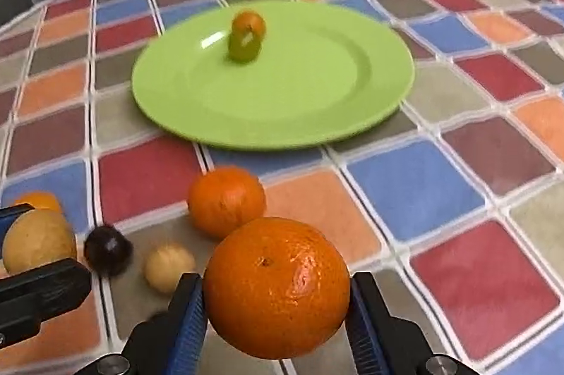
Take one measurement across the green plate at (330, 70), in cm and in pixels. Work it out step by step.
Actual span ≈ 21.4 cm
Edge pixels: (133, 75), (414, 75)
Span in the image = 414 − 133 = 281 px
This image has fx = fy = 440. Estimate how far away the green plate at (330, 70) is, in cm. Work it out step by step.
Distance from the camera = focal length × actual span / span in the image = 440 × 21.4 / 281 = 33.5 cm
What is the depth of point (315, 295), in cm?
10.7
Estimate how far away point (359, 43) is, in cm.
35.4
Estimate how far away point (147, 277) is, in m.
0.20
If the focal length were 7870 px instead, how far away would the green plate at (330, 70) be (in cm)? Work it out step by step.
Distance from the camera = focal length × actual span / span in the image = 7870 × 21.4 / 281 = 599.4 cm
